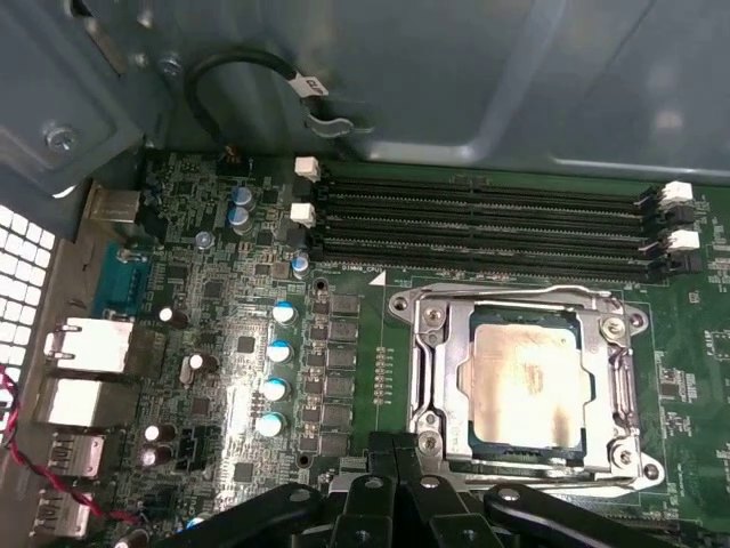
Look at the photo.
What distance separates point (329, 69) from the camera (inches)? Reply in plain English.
Point (329, 69) has a depth from the camera of 6.0 inches.

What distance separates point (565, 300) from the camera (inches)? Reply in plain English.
Point (565, 300) has a depth from the camera of 7.0 inches.

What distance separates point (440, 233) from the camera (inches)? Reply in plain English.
Point (440, 233) has a depth from the camera of 7.3 inches.

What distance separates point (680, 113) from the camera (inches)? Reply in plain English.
Point (680, 113) has a depth from the camera of 6.2 inches.

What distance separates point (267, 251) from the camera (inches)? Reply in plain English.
Point (267, 251) has a depth from the camera of 7.3 inches.

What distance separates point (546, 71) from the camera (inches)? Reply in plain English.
Point (546, 71) has a depth from the camera of 5.6 inches.

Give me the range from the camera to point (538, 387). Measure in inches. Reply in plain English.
Point (538, 387) sits 6.4 inches from the camera.

